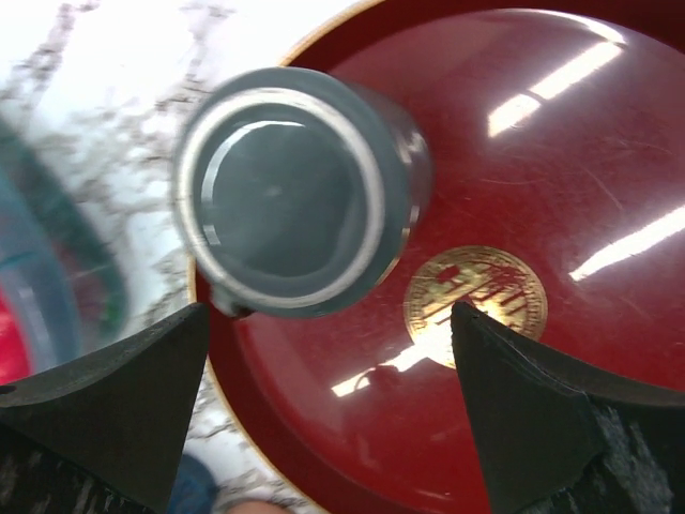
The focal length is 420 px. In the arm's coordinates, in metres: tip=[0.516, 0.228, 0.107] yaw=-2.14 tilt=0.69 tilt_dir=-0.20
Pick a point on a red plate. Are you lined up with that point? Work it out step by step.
Red plate: at (550, 115)
Spot straight below the gripper: (328, 314)
Gap right in the picture ≈ 0.078 m
Gap up in the picture ≈ 0.073 m
Picture right, in the arm's axes = (cos(yaw), sin(yaw)) = (cos(-2.14), sin(-2.14)) = (-0.539, -0.842)
Picture up, in the arm's axes = (-sin(yaw), cos(yaw)) = (0.842, -0.539)
Move = gap right × picture right + gap up × picture up = 0.078 × (-0.539, -0.842) + 0.073 × (0.842, -0.539) = (0.019, -0.105) m
Goal = tip + move = (0.516, 0.228) + (0.019, -0.105) = (0.535, 0.123) m
Distance to move = √(0.019² + (-0.105)²) = 0.107 m
Lined up (within 0.02 m)? 0.107 ≥ 0.02, so no
